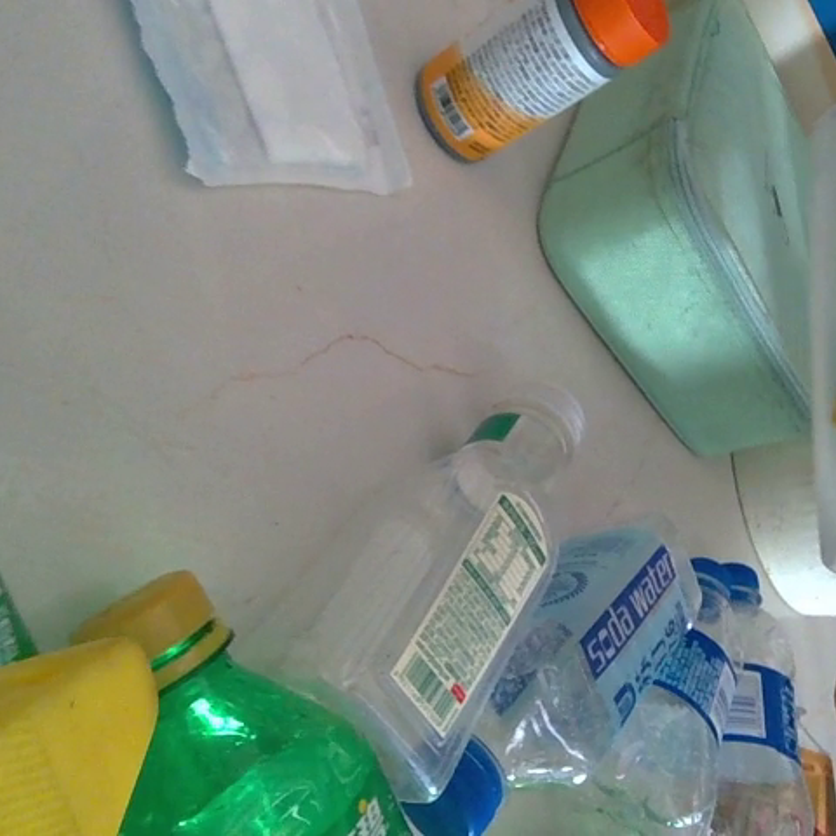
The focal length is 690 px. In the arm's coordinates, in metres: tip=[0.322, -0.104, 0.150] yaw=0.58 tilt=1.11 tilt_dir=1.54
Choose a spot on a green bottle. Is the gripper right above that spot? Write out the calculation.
Green bottle: at (249, 758)
Spot straight below the gripper: (178, 677)
Error right in the image ≈ 0.016 m
Error up in the image ≈ -0.016 m
Image right, in the arm's axes = (cos(yaw), sin(yaw)) = (cos(0.58), sin(0.58)) = (0.836, 0.548)
Image up, in the arm's axes = (-sin(yaw), cos(yaw)) = (-0.548, 0.836)
Move = error right × image right + error up × image up = 0.016 × (0.836, 0.548) + (-0.016) × (-0.548, 0.836) = (0.022, -0.005) m
New position = tip + move = (0.322, -0.104) + (0.022, -0.005) = (0.344, -0.109) m
Distance to move = √(0.022² + (-0.005)²) = 0.023 m
Lined up (within 0.02 m)? 0.023 ≥ 0.02, so no
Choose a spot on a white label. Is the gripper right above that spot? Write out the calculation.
White label: at (458, 636)
Spot straight below the gripper: (178, 677)
Error right in the image ≈ 0.068 m
Error up in the image ≈ 0.011 m
Image right, in the arm's axes = (cos(yaw), sin(yaw)) = (cos(0.58), sin(0.58)) = (0.836, 0.548)
Image up, in the arm's axes = (-sin(yaw), cos(yaw)) = (-0.548, 0.836)
Move = error right × image right + error up × image up = 0.068 × (0.836, 0.548) + 0.011 × (-0.548, 0.836) = (0.051, 0.046) m
New position = tip + move = (0.322, -0.104) + (0.051, 0.046) = (0.373, -0.058) m
Distance to move = √(0.051² + 0.046²) = 0.069 m
Lined up (within 0.02 m)? 0.069 ≥ 0.02, so no
